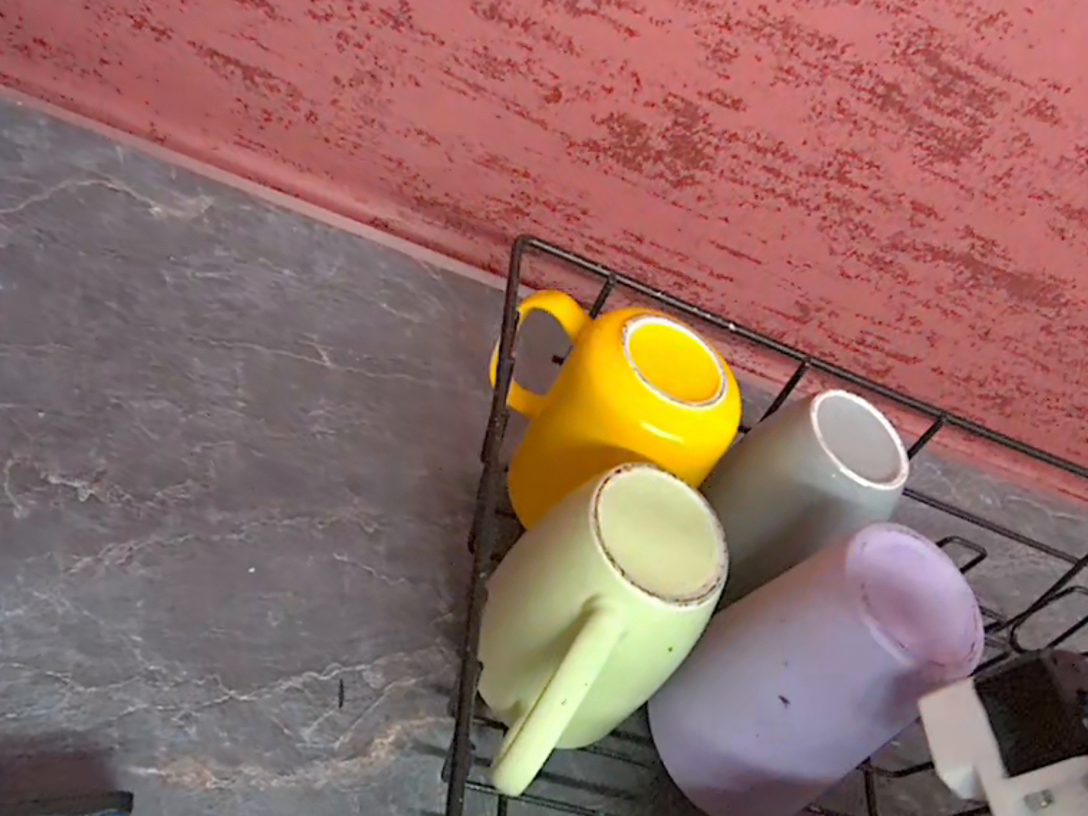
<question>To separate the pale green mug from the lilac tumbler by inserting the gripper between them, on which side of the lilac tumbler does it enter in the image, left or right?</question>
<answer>Left.</answer>
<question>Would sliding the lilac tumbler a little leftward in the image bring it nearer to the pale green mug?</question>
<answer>Yes.</answer>
